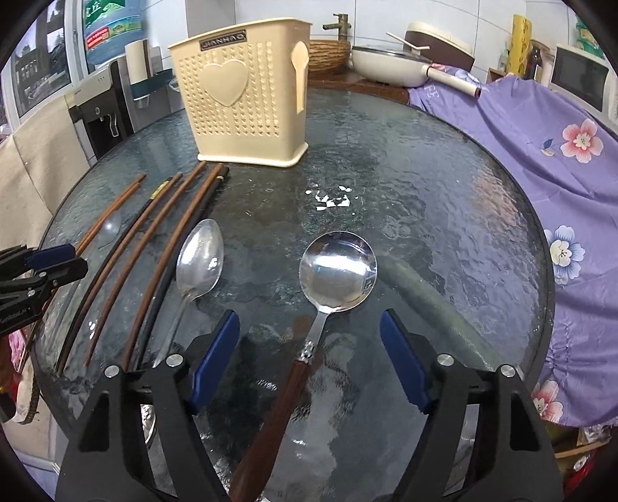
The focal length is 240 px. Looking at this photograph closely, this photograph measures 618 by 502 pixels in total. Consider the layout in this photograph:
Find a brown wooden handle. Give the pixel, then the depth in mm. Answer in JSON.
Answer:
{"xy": [278, 415], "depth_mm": 92}

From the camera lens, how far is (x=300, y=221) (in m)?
0.188

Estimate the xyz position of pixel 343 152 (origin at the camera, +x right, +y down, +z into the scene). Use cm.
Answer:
(4.2, -11.5, 26.6)

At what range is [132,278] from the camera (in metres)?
0.150

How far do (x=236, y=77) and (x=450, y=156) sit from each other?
0.958 ft

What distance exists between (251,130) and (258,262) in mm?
142

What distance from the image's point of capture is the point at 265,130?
213mm

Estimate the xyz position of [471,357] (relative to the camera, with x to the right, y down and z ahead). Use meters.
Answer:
(0.102, 0.068, 0.111)

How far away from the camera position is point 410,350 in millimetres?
78

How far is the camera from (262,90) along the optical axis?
17.8 cm

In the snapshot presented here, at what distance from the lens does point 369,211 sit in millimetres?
196

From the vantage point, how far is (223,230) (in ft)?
0.600

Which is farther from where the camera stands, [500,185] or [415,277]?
[500,185]

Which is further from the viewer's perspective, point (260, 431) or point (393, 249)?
point (393, 249)

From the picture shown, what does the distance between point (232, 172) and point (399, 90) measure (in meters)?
0.643

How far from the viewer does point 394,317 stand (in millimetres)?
101

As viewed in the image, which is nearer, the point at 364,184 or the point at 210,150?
the point at 364,184

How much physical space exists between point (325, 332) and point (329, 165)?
0.591 feet
